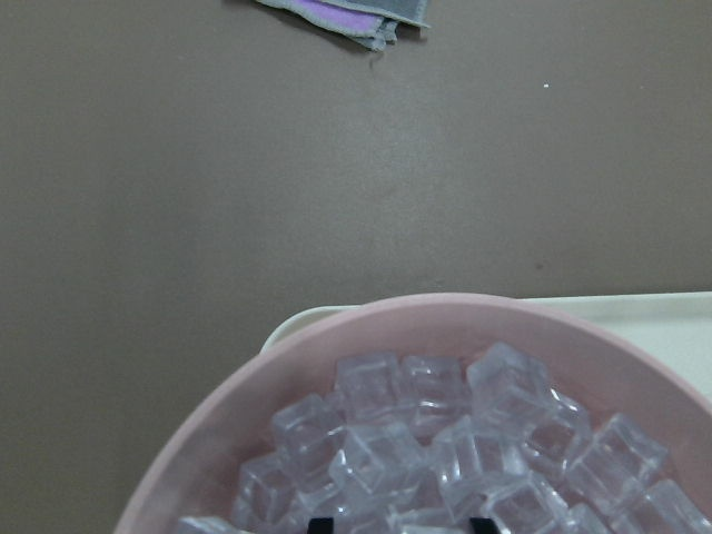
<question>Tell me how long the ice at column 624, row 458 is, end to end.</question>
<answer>29 millimeters</answer>
